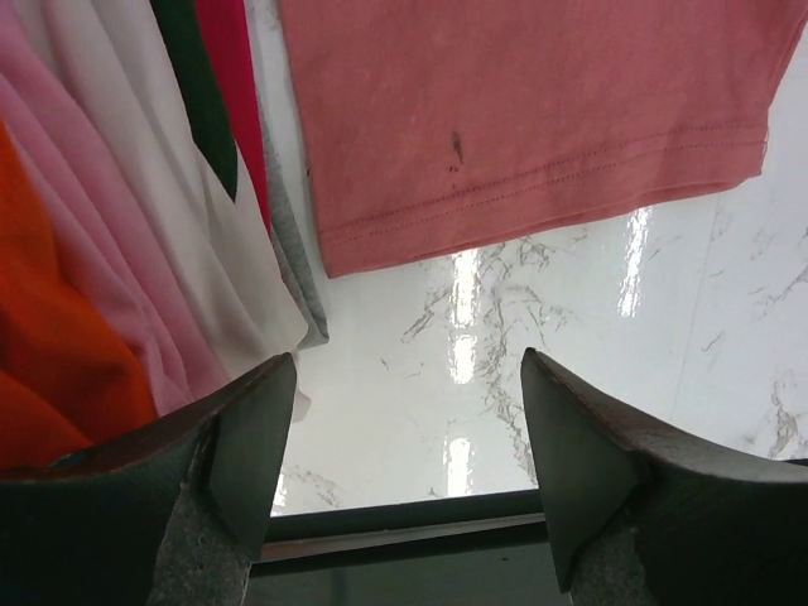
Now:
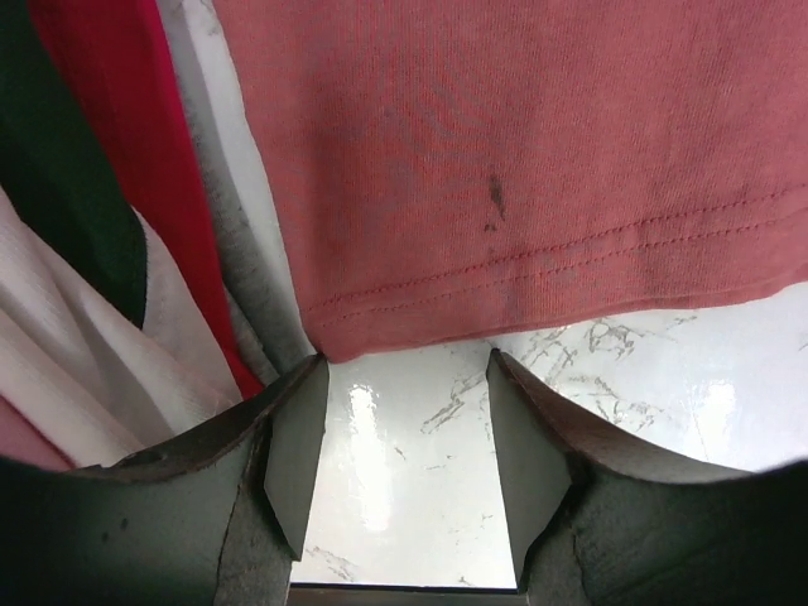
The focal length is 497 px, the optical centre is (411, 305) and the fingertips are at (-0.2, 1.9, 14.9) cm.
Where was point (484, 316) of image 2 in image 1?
[448, 236]
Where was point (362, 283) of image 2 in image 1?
[365, 211]
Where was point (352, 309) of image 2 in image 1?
[356, 232]
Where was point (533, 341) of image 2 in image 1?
[482, 258]
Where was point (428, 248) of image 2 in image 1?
[412, 184]
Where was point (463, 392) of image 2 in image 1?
[434, 303]
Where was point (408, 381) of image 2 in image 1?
[393, 294]
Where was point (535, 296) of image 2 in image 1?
[483, 219]
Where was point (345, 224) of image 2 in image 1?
[355, 166]
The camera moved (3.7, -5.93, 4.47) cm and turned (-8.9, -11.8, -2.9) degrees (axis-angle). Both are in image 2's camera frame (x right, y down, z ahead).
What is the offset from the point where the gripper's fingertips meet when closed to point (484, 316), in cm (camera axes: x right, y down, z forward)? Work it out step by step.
In image 1: (448, 236)
Lens distortion: small
Corrected for the turn = (448, 236) rotated by (8.9, 11.8, 2.9) degrees = (563, 155)
Parallax in y = 155 - 316 = -161 px
Pixels from centre = 155 - 305 = -150 px
Depth = (focal length * move down - pixels from centre * move ahead) / parallax = (497 * (-5.93) - (-150) * 4.47) / (-161) = (-2947.21 - (-670.5)) / (-161) = -2276.71 / (-161) = 14.1 cm
Right of the camera = (x - centre x) * depth / focal length = (484 - 411) * 14.1 / 497 = 2.1 cm
Down from the camera = (y - centre y) * depth / focal length = (316 - 305) * 14.1 / 497 = 0.3 cm
From the fingertips = (right, down, depth) - fingertips = (2.1, 0.3, 14.1) - (-0.2, 1.9, 14.9) = (2.3, -1.6, -0.8) cm
If I closed now, would that point be between the fingertips? maybe
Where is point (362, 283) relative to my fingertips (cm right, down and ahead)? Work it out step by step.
In image 1: (365, 211)
Lens distortion: small
Corrected for the turn = (365, 211) rotated by (8.9, 11.8, 2.9) degrees = (475, 128)
Parallax in y = 128 - 283 = -155 px
Pixels from centre = 128 - 305 = -177 px
Depth = (focal length * move down - pixels from centre * move ahead) / parallax = (497 * (-5.93) - (-177) * 4.47) / (-155) = (-2947.21 - (-791.19)) / (-155) = -2156.02 / (-155) = 13.9 cm
Right of the camera = (x - centre x) * depth / focal length = (362 - 411) * 13.9 / 497 = -1.4 cm
Down from the camera = (y - centre y) * depth / focal length = (283 - 305) * 13.9 / 497 = -0.6 cm
From the fingertips = (right, down, depth) - fingertips = (-1.4, -0.6, 13.9) - (-0.2, 1.9, 14.9) = (-1.2, -2.5, -1.0) cm
If I closed now, would that point be between the fingertips? no
